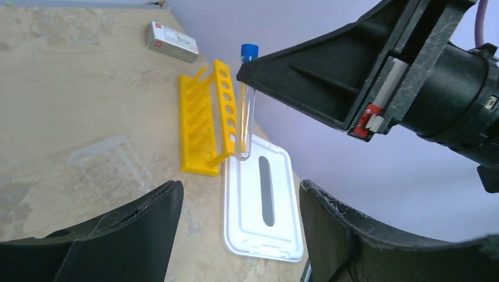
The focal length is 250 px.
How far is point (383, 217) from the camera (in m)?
0.68
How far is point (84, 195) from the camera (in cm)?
33.7
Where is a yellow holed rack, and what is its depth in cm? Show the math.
Position in the image: (200, 158)
Edges: (206, 78), (209, 175)
Apparent span = √((209 - 206)² + (175 - 78)²) = 97 px
Actual span ≈ 20.4 cm
Distance = focal length × actual span / apparent span = 250 × 20.4 / 97 = 52.6 cm
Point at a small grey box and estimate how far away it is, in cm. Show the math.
Position in the image: (167, 41)
Edges: (167, 55), (176, 31)
Apparent span = √((176 - 167)² + (55 - 31)²) = 26 px
Actual span ≈ 6.0 cm
Distance = focal length × actual span / apparent span = 250 × 6.0 / 26 = 57.7 cm
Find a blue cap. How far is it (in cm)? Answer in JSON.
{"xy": [248, 48], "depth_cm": 17.7}
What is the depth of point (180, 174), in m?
0.46
